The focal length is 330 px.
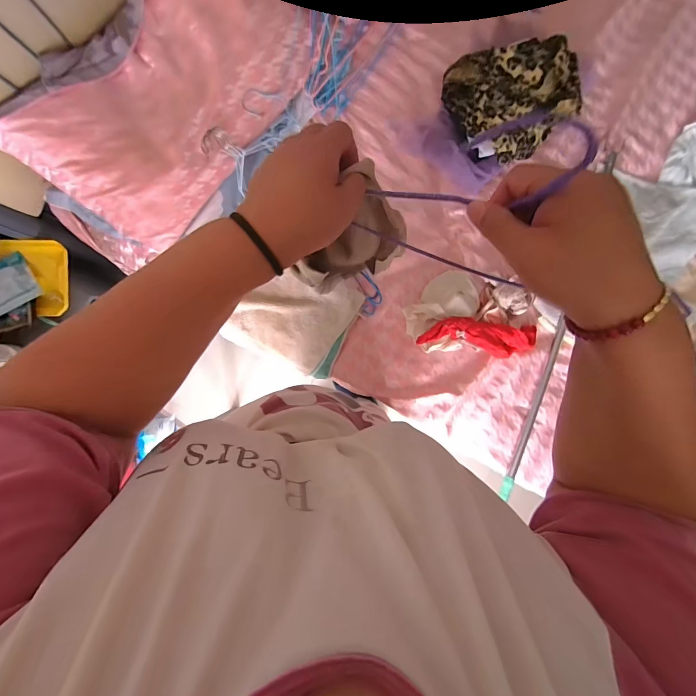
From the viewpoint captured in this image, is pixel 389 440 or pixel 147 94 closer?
pixel 389 440

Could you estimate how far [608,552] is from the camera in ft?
0.724

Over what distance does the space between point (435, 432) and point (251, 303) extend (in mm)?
588

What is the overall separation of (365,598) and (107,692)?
10.5 centimetres

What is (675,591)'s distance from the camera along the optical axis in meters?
0.194

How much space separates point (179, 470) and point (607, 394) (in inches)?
11.55

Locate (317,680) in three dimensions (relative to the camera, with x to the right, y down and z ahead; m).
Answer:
(-0.012, 0.132, 0.131)

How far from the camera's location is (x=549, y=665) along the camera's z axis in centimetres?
15.3

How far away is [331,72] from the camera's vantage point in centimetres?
82.6

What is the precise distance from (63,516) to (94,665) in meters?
0.089

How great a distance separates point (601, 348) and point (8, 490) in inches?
13.55

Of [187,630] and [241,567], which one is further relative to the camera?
[241,567]

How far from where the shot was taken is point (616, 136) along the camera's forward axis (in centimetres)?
86.7

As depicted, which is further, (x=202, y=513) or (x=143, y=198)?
(x=143, y=198)

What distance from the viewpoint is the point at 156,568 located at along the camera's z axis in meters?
0.157

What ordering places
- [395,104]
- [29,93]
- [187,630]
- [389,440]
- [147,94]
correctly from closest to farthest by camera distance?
[187,630] → [389,440] → [29,93] → [147,94] → [395,104]

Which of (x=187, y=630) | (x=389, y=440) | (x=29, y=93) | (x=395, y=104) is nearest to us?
(x=187, y=630)

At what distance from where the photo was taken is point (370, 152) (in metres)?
0.874

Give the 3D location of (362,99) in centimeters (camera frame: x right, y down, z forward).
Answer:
(3.7, -64.7, 86.2)

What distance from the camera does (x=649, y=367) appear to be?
0.199 metres

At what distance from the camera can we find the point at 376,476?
0.781 feet

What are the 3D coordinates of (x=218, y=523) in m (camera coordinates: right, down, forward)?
(-0.072, 0.098, 0.184)

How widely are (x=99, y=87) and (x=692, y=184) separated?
4.701 ft
